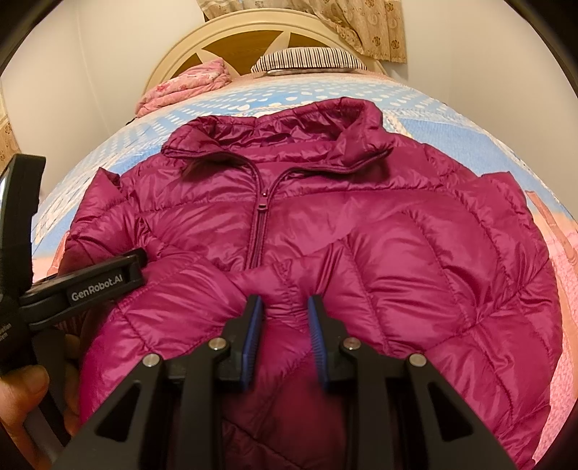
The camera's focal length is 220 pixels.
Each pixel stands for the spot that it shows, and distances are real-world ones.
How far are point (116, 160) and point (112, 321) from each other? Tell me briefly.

The distance of point (116, 160) from point (112, 321) is about 48.4 cm.

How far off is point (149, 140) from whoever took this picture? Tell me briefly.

The distance from the camera to point (149, 140) is 43.2 cm.

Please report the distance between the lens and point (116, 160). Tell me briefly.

Along the camera's viewing axis, point (116, 160) is 39.0 cm out.

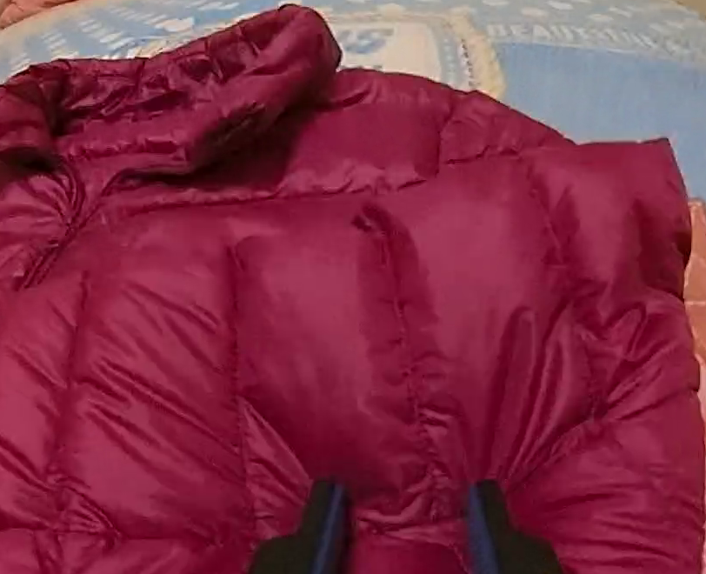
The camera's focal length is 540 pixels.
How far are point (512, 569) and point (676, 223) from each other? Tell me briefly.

The distance of point (512, 569) from point (676, 223) is about 11.6 cm.

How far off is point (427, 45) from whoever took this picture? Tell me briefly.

The distance from the camera to point (427, 45) is 38.2 cm.

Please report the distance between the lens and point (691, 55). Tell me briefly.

Along the camera's viewing axis, point (691, 55) is 40.3 cm out.

